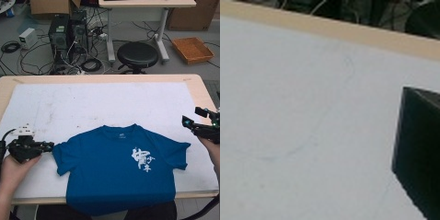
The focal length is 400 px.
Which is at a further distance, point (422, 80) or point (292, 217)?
point (422, 80)

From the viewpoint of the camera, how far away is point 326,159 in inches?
12.66

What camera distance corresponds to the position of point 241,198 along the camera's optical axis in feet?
0.935

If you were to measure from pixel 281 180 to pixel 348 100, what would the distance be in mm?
114

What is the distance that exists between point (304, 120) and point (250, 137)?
50 millimetres

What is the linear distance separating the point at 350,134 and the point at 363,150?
2.1 cm

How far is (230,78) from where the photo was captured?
0.401 meters

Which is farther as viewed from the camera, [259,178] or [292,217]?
[259,178]

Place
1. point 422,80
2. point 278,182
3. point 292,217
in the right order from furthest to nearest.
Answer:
point 422,80 → point 278,182 → point 292,217

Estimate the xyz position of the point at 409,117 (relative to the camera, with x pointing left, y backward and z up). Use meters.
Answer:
(-0.018, -0.105, -0.002)

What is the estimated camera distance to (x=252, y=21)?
19.80 inches

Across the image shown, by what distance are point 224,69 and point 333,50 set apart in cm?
12.0

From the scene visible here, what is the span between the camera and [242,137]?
33.4 cm

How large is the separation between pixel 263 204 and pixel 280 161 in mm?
43

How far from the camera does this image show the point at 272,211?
0.279m

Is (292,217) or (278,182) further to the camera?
(278,182)

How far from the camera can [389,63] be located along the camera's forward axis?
1.425ft

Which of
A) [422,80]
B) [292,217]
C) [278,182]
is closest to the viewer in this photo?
[292,217]

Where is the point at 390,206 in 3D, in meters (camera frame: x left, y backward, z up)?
(-0.040, -0.292, -0.066)

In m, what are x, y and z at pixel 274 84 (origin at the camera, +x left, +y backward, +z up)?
(0.055, -0.397, 0.026)

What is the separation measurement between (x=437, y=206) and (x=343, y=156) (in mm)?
232

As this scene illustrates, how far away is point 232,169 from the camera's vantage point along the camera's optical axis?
306mm

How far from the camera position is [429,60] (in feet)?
1.456
